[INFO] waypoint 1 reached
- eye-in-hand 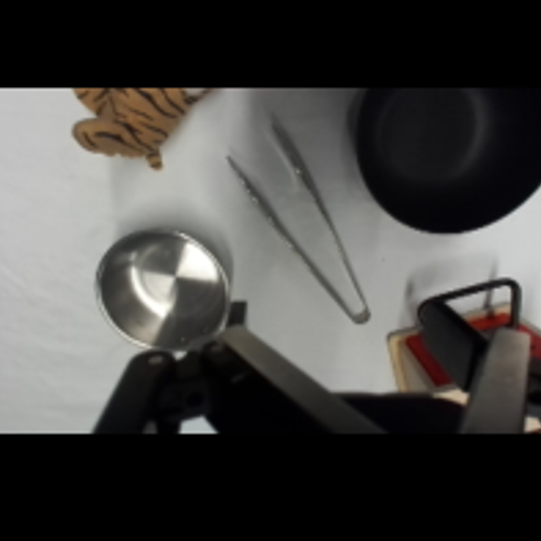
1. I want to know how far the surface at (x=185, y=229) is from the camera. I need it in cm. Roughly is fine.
36 cm
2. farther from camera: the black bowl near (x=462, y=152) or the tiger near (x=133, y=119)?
the black bowl
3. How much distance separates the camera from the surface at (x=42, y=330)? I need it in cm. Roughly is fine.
40 cm
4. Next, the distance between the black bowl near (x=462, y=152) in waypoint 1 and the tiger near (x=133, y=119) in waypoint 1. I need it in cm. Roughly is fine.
31 cm
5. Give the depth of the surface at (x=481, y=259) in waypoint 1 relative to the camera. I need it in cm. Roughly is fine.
38 cm
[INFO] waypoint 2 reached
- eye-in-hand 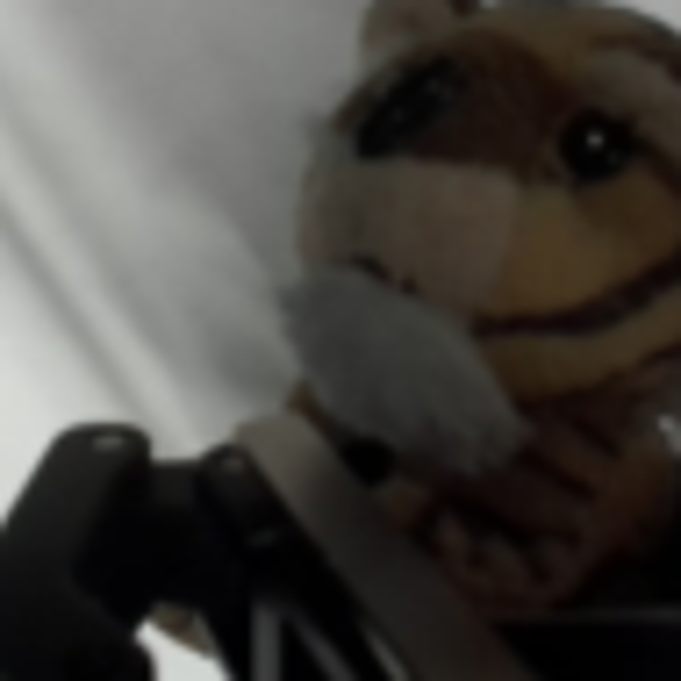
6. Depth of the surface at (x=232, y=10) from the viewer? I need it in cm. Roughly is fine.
19 cm
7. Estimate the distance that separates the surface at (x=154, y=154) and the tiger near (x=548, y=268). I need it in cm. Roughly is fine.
13 cm
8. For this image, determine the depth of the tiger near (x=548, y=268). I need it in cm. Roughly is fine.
10 cm
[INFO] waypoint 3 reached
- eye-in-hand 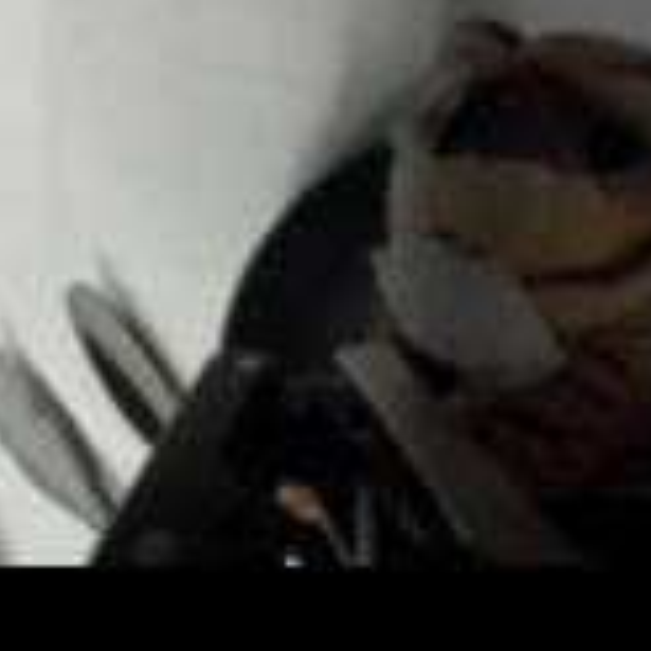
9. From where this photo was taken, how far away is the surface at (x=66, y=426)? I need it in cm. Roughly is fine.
29 cm
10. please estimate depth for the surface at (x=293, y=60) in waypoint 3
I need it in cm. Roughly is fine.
22 cm
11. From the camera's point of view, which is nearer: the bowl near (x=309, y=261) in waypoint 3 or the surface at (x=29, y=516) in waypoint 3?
the bowl near (x=309, y=261) in waypoint 3
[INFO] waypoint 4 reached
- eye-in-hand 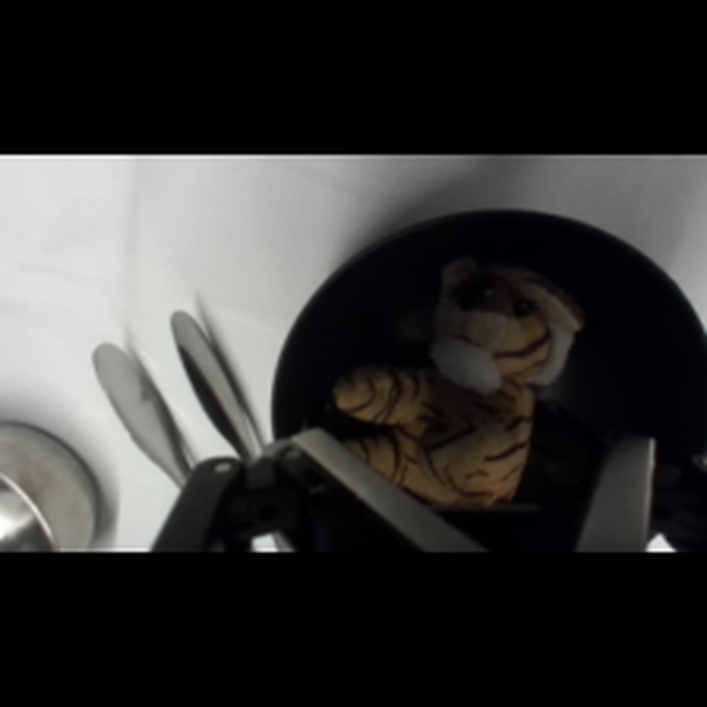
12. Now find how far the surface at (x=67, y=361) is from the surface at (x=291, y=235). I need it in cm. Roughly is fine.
16 cm
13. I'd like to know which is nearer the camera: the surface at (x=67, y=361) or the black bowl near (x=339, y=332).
the black bowl near (x=339, y=332)
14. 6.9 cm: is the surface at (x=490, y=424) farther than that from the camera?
yes
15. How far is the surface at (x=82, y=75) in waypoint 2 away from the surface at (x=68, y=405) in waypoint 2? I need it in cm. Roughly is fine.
9 cm
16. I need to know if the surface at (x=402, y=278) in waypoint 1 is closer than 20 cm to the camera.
no
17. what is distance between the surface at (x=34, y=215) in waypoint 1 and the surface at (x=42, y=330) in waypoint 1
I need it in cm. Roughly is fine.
14 cm
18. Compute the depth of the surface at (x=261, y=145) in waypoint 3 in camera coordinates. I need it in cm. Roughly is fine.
23 cm
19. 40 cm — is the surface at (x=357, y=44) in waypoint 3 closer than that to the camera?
yes
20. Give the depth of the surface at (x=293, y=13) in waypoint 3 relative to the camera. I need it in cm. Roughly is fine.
22 cm
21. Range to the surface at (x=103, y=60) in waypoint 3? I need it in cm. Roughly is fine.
23 cm
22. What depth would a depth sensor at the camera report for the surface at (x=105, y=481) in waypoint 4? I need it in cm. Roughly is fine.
26 cm
